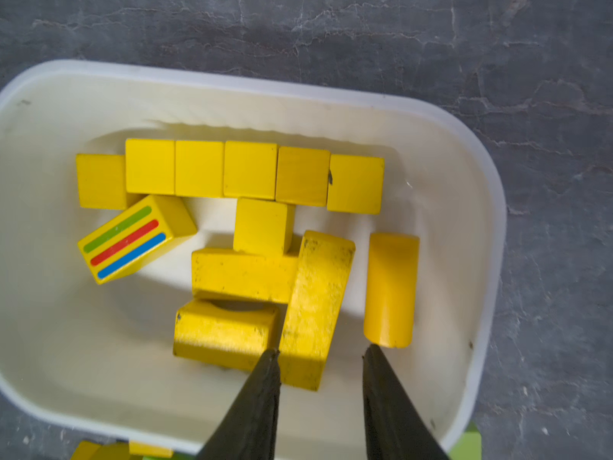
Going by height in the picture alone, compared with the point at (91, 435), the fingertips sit higher.
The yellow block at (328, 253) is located 66 millimetres from the end effector's fingertips.
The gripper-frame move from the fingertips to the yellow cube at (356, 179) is 21 millimetres to the right, 42 millimetres up and 80 millimetres forward.
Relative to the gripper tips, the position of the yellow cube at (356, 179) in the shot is higher.
